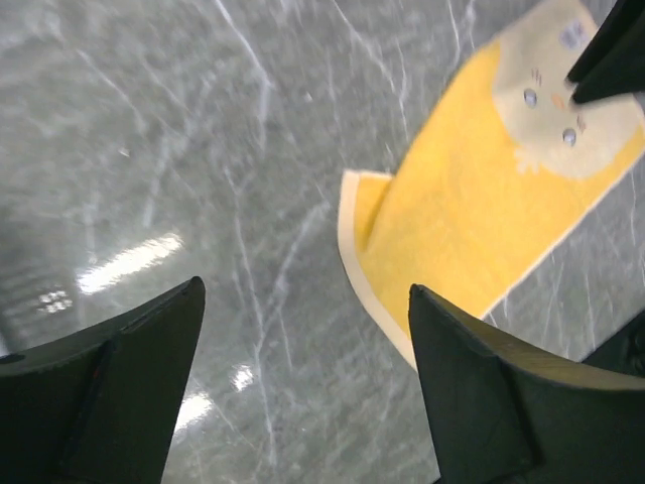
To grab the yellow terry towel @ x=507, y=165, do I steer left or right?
right
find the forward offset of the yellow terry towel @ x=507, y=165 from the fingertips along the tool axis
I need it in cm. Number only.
28
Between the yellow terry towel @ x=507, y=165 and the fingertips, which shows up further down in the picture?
the fingertips
